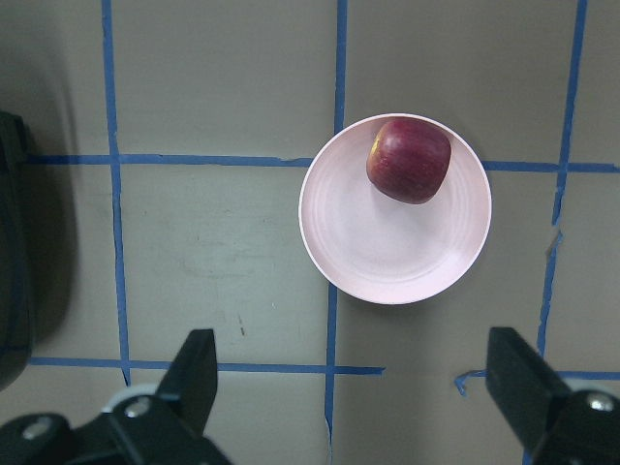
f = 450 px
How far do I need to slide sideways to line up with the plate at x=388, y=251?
Around 5.8 cm to the right.
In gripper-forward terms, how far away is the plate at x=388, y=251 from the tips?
Roughly 33.2 cm.
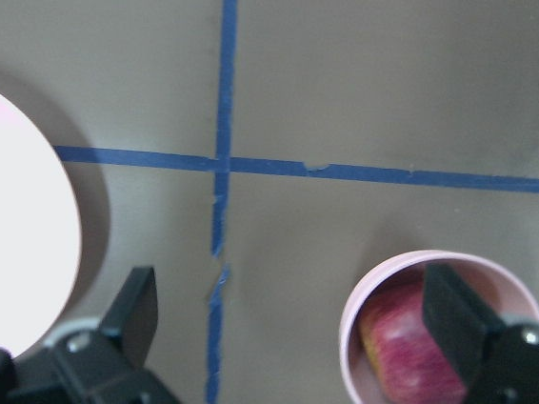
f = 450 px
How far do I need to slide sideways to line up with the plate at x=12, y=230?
Around 17.2 cm to the left.
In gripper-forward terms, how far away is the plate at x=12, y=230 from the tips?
Roughly 12.3 cm.
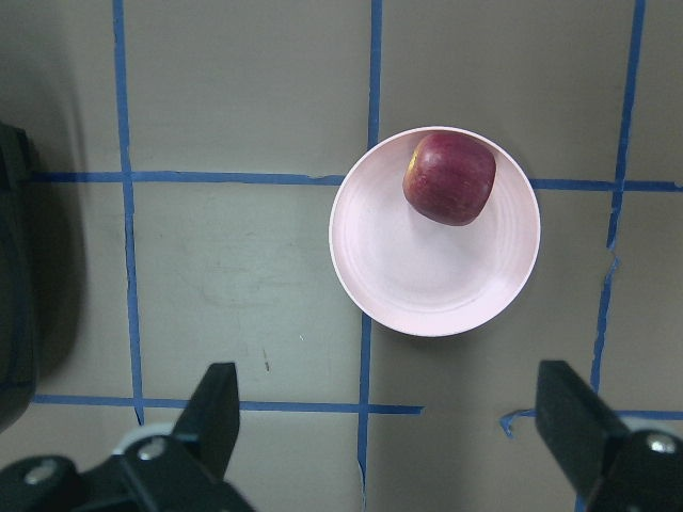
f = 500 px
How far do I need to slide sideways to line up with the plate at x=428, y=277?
Around 5.8 cm to the right.
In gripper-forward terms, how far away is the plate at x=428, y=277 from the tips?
Roughly 33.3 cm.
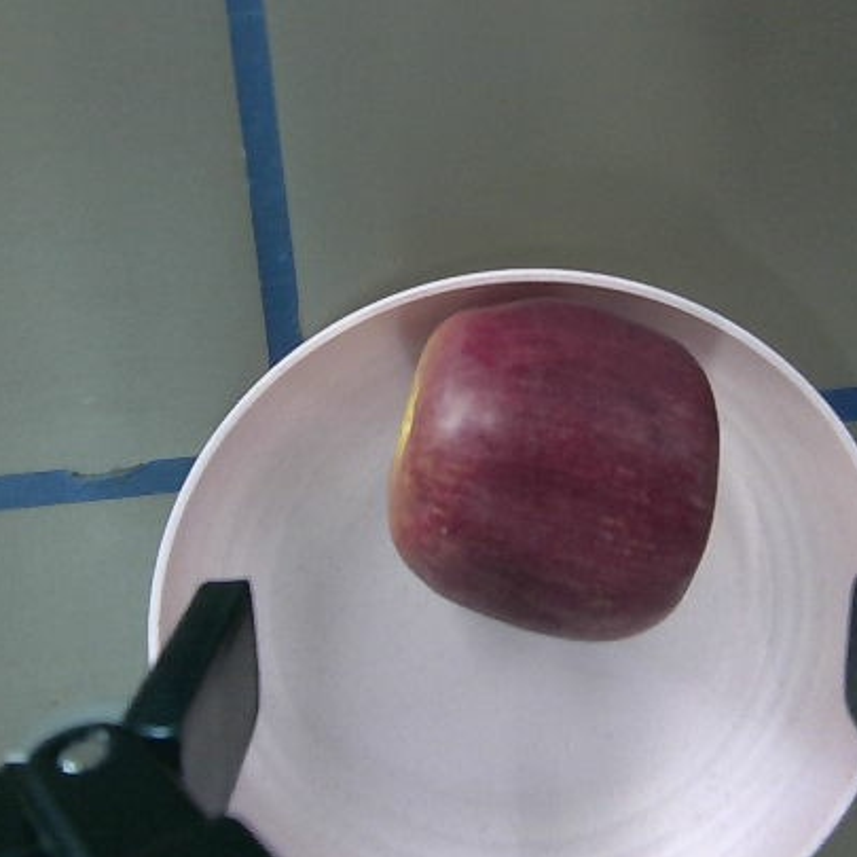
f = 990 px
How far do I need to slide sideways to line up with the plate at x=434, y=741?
Around 2.7 cm to the left.
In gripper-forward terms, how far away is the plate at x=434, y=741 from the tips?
Roughly 11.0 cm.
